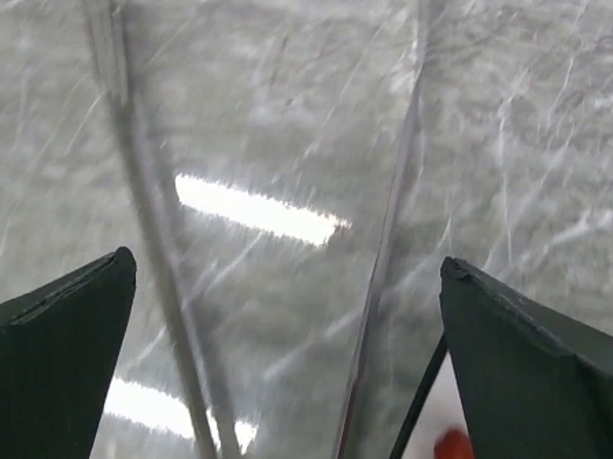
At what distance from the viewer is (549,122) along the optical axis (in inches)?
8.53

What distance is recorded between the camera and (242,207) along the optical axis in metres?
0.22

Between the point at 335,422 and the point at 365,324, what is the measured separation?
0.04m

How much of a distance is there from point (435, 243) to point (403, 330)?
37 millimetres

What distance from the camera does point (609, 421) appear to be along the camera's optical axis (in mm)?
67

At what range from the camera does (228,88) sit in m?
0.23

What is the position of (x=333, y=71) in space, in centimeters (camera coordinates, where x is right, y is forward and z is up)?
(1.2, 22.3, 6.7)

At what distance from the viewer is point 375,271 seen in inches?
8.58

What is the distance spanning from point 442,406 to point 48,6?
0.767 feet

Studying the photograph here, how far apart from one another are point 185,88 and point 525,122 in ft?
0.47

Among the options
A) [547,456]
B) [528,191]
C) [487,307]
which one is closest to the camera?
[547,456]

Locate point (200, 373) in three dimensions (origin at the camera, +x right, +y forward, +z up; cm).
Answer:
(-4.3, 22.0, -5.8)

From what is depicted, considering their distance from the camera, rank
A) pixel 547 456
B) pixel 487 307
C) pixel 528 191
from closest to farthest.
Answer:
pixel 547 456, pixel 487 307, pixel 528 191

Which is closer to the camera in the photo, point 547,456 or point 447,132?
point 547,456

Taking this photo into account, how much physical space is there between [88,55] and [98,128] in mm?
33

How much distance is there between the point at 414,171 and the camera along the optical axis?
219 millimetres

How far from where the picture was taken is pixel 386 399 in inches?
8.46

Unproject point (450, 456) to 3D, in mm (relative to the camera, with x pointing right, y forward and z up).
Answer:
(50, 189, -79)

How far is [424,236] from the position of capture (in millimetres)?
217

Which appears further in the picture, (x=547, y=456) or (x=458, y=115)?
(x=458, y=115)

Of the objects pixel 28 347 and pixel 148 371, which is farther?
pixel 148 371

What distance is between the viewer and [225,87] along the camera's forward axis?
226 mm

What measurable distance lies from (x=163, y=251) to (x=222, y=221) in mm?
28
